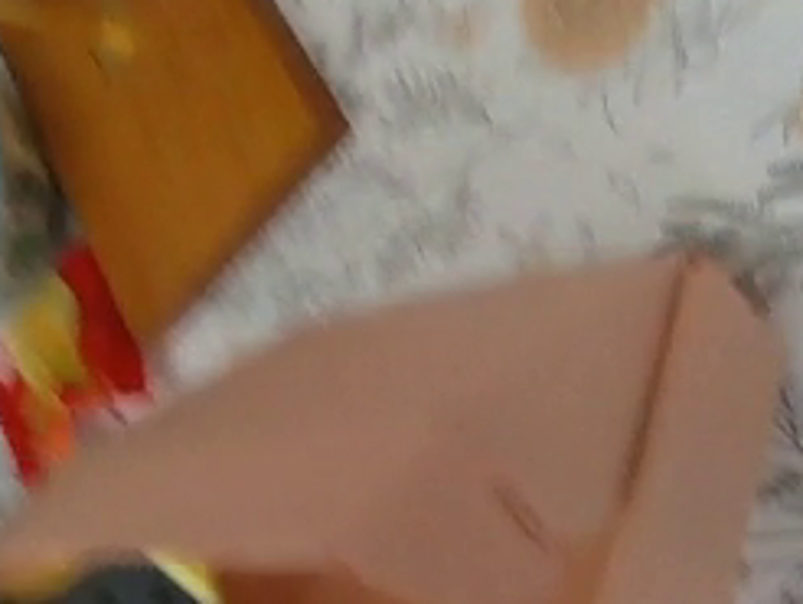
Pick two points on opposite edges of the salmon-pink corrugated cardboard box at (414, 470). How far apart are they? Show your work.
Actual size ≈ 15.2 cm
Edge pixels: (114, 436), (749, 510)
Size in the image = √((749 - 114)² + (510 - 436)²) = 639 px
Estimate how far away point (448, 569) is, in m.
0.225
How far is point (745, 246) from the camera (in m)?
0.329
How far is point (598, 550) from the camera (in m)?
0.266
